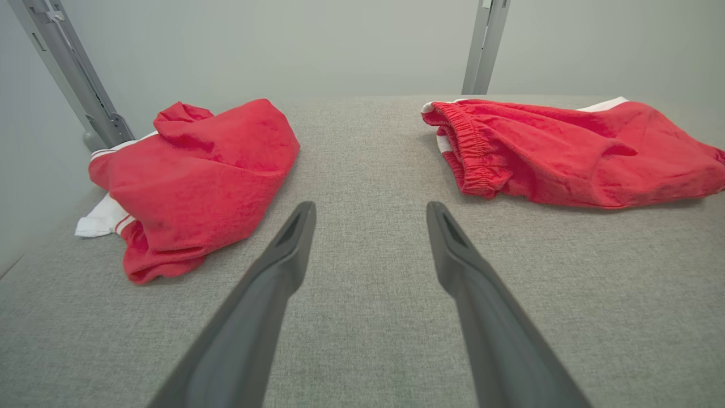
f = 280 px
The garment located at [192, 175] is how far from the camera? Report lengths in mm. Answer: about 195 millimetres
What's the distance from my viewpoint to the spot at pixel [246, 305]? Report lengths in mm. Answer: about 63 millimetres
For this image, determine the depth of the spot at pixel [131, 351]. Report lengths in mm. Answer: about 159 millimetres
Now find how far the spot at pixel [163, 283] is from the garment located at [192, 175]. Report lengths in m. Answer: about 0.078 metres
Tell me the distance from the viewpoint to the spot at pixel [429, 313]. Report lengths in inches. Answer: about 6.8 inches
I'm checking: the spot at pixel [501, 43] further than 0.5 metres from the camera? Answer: yes
